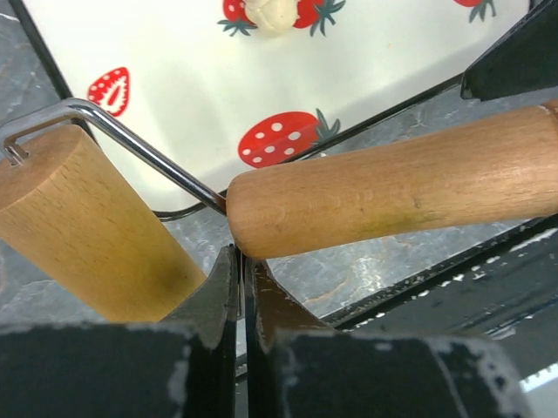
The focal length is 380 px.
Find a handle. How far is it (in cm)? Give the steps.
Location: (414, 178)
Edges: (416, 138), (438, 228)
Apparent size = √((438 − 416)² + (228 − 138)²) = 93 px
True size ≈ 2.4 cm
Distance from the camera = focal length × true size ÷ apparent size = 380 × 2.4 ÷ 93 = 9.8 cm
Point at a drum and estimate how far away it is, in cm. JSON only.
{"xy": [83, 225], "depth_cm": 10.8}
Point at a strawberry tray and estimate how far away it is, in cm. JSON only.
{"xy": [177, 60], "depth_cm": 28.7}
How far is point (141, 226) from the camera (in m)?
0.125
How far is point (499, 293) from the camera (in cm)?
32.5
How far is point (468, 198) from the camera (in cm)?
9.2
